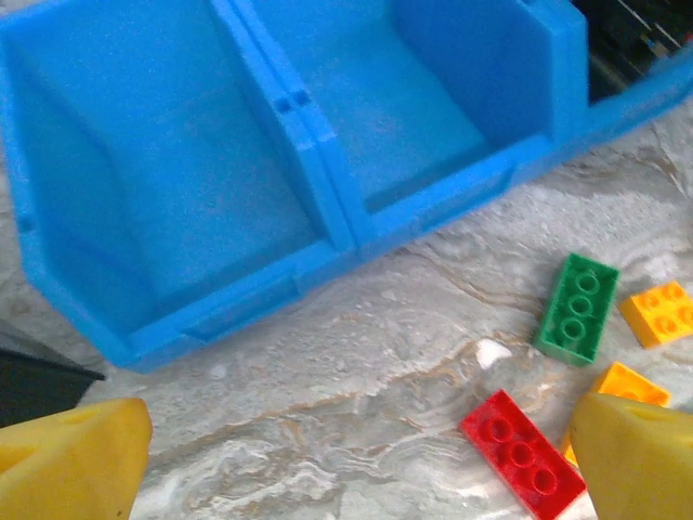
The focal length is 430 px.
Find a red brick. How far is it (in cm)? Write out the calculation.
Pixel: (522, 453)
Edge pixels: (501, 475), (545, 437)
Size in pixels = √((545 - 501)² + (475 - 437)²) = 58 px
True size ≈ 3.2 cm
Distance from the camera = focal length · true size / size in pixels = 430 · 3.2 / 58 = 23.7 cm
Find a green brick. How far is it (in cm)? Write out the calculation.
Pixel: (579, 309)
Edge pixels: (560, 360), (596, 261)
Size in pixels = √((596 - 560)² + (360 - 261)²) = 105 px
True size ≈ 6.7 cm
Distance from the camera = focal length · true size / size in pixels = 430 · 6.7 / 105 = 27.4 cm
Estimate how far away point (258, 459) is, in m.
0.260
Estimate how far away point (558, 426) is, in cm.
25.2
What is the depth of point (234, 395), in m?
0.277
